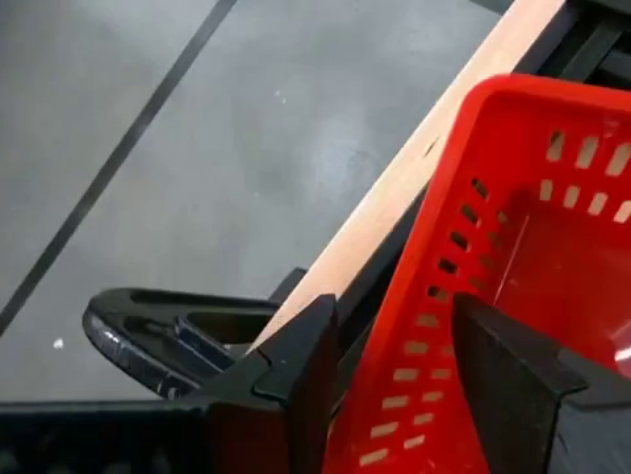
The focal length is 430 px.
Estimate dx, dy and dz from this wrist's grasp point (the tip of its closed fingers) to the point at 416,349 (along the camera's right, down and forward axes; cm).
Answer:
(0.4, 1.1, 0.3)

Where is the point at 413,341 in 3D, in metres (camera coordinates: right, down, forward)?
(0.026, 0.027, 0.109)

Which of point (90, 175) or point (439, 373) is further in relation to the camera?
point (90, 175)

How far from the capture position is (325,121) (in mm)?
1095

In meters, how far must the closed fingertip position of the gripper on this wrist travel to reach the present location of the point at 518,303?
0.05

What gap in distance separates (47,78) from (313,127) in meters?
1.31

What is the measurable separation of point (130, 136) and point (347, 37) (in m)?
0.80

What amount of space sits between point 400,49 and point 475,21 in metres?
0.18

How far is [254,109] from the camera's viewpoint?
1.22 m

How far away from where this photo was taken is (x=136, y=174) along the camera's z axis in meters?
1.40

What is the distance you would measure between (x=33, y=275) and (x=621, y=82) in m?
1.79

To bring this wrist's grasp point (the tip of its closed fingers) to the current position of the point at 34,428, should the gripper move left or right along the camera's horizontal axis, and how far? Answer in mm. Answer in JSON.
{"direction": "left", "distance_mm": 45}

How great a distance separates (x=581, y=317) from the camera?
125mm

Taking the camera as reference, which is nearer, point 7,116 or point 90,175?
point 90,175

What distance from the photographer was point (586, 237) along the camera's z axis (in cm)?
12.8

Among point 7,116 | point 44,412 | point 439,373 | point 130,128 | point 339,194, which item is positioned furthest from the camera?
point 7,116

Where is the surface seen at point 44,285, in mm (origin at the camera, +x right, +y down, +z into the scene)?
(-888, 158, 1501)

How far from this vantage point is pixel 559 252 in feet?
0.43

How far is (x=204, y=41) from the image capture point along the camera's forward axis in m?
1.41

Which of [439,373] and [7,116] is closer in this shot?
[439,373]

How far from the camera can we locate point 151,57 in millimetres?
1530

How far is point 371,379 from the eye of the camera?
0.330 feet

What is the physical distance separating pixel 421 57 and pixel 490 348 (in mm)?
1052

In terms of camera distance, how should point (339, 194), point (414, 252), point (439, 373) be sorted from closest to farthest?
point (414, 252) → point (439, 373) → point (339, 194)

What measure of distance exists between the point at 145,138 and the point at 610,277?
1472mm

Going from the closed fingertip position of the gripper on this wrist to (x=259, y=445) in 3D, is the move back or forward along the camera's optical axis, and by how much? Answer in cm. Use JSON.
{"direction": "back", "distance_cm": 6.0}

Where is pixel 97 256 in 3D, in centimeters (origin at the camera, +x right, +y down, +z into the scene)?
(-67.0, 5.9, 140.2)
